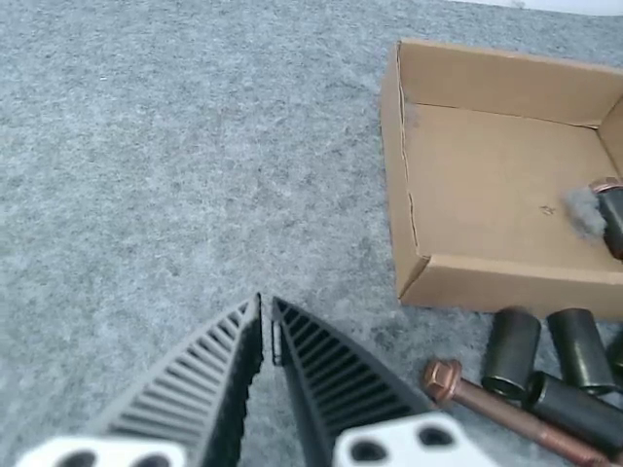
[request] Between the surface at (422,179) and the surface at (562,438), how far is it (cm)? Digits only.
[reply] 15.4
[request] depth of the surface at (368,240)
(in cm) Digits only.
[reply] 23.6
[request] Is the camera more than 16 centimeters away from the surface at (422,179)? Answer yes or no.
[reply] Yes
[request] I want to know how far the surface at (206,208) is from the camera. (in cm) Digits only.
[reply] 23.8
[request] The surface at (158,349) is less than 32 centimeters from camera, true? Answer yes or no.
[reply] Yes
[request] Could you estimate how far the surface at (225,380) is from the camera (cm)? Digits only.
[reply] 9.4
